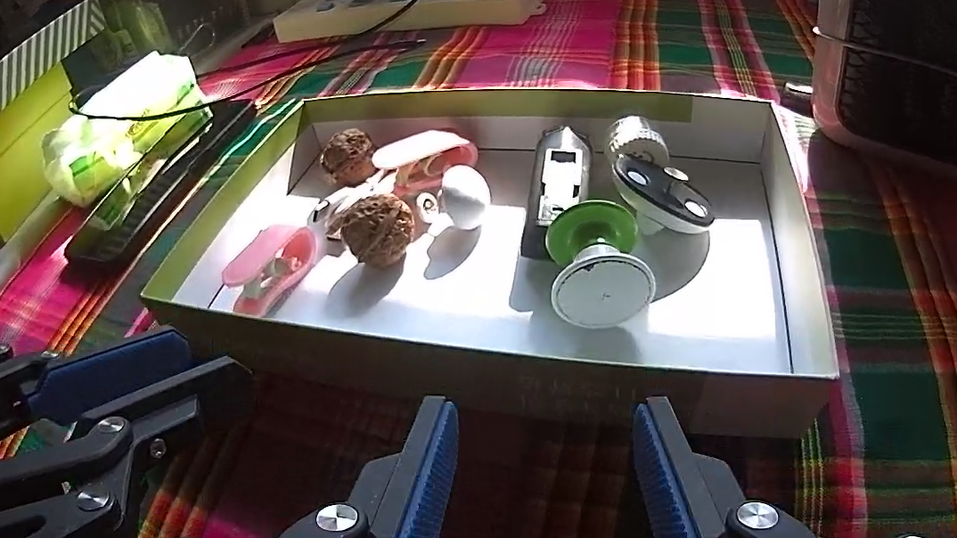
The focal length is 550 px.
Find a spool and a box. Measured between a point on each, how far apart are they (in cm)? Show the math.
Spool: pixel (606, 285), depth ≈ 17.5 cm
Box: pixel (734, 334), depth ≈ 18.3 cm
Offset across the image ≈ 5.0 cm
Depth offset = 18.3 - 17.5 = 0.8 cm
Distance = √(offset across the image² + depth offset²) = √(5.0² + 0.8²) = 5.1 cm
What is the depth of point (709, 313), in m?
0.190
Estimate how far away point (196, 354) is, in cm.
19.2
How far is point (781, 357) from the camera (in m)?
0.174
